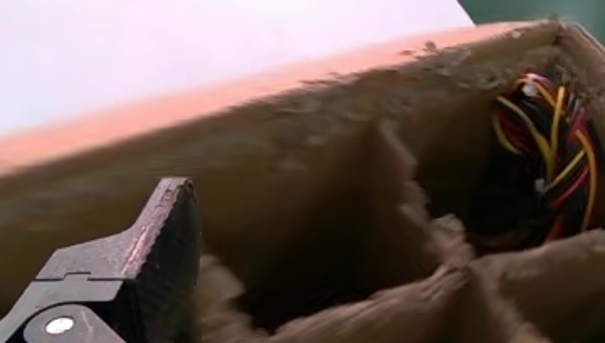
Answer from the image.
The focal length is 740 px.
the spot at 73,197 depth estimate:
28.6 cm
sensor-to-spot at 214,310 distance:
26.9 cm
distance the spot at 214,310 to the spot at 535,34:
19.5 cm
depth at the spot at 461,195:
37.1 cm
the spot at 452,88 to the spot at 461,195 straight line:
6.7 cm
